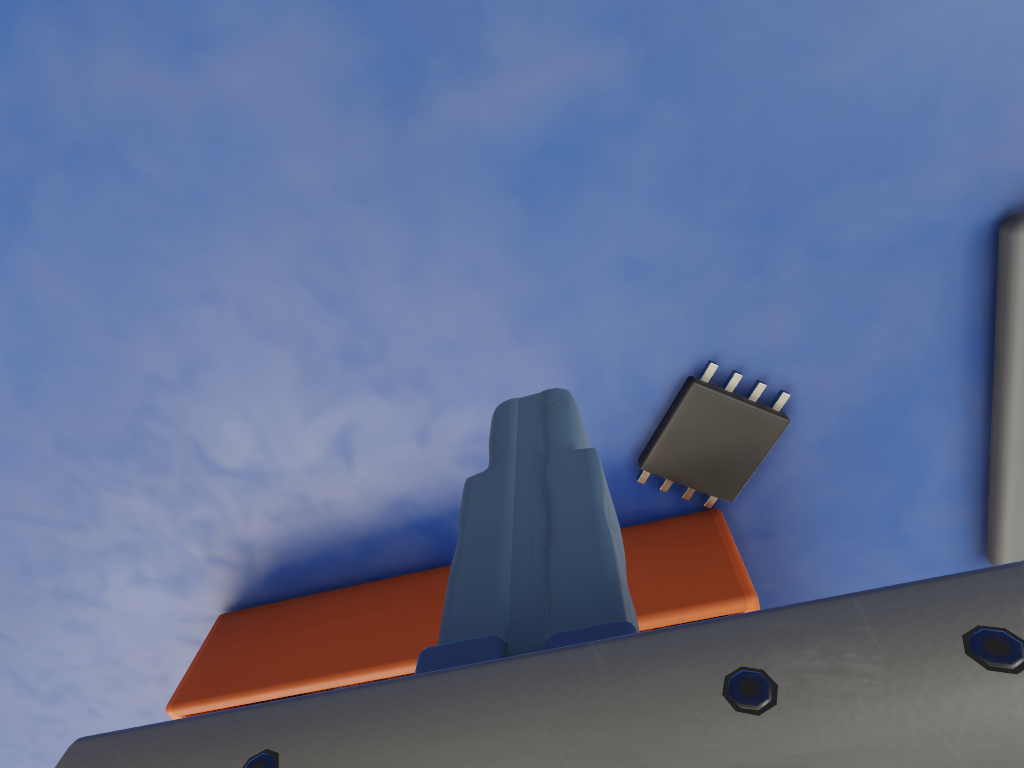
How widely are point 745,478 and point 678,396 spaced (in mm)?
53

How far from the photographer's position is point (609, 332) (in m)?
0.263

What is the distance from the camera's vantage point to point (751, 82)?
21.8cm

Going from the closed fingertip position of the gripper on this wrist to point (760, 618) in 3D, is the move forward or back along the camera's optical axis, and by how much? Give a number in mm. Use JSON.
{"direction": "back", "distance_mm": 92}

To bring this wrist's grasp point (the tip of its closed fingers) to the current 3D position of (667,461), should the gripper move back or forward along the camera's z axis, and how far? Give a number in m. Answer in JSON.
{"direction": "forward", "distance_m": 0.127}

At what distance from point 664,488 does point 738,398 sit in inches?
2.25

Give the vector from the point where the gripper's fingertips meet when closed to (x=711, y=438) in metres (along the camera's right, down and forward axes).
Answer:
(0.082, 0.014, 0.121)

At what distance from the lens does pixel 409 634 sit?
11.35 inches

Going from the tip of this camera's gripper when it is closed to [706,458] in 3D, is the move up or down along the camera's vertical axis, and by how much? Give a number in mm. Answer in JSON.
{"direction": "down", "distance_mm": 23}

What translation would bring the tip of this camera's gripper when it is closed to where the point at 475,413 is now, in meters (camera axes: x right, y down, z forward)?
(-0.024, 0.003, 0.129)

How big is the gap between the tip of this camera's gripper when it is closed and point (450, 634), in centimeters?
7.1

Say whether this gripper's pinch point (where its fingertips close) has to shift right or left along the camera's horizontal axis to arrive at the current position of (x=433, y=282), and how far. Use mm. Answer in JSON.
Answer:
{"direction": "left", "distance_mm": 40}

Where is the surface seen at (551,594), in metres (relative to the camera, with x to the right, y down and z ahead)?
(0.006, 0.031, 0.090)

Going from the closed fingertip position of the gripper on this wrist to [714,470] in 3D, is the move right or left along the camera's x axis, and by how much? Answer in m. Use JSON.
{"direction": "right", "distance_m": 0.086}

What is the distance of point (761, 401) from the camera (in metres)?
0.276

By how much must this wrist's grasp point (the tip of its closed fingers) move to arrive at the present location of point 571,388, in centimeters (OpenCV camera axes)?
(1.9, -0.9, 12.2)

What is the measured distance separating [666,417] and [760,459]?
1.89 inches

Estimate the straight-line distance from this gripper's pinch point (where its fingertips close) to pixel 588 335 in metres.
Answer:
0.117

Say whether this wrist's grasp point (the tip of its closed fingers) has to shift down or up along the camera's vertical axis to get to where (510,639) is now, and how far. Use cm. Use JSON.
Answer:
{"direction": "down", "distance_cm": 2.5}

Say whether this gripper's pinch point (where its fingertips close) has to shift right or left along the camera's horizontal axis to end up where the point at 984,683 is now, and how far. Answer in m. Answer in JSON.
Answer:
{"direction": "right", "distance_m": 0.031}
